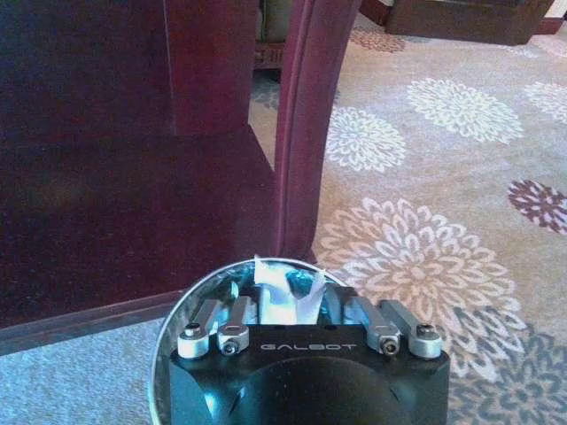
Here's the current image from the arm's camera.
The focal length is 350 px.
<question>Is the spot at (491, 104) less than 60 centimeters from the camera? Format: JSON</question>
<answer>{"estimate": false}</answer>
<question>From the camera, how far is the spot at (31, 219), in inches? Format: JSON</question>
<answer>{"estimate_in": 23.9}</answer>
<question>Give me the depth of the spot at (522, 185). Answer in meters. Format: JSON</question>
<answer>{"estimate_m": 1.015}</answer>
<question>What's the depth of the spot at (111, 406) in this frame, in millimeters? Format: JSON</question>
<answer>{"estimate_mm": 496}</answer>
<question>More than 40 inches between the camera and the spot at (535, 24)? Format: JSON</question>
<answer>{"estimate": true}</answer>
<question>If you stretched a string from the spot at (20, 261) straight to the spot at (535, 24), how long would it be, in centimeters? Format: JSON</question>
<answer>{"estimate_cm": 245.7}</answer>
